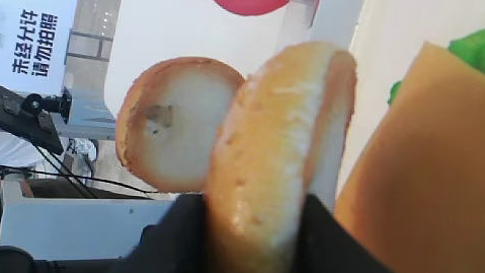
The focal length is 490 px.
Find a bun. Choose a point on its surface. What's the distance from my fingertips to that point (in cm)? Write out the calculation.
Where the fingertips would meet: pixel (246, 225), depth ≈ 12.2 cm
Bun: pixel (176, 105), depth ≈ 31.4 cm
Forward = object depth - fingertip depth = 31.4 - 12.2 = 19.2 cm
Right of the fingertips ≈ -4.5 cm
Down from the fingertips ≈ -3.7 cm
Distance = √(forward² + right² + down²) = √(19.2² + (-4.5)² + (-3.7)²) = 20.1 cm
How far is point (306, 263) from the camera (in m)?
0.096
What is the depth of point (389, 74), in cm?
25.6
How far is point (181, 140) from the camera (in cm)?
32.1
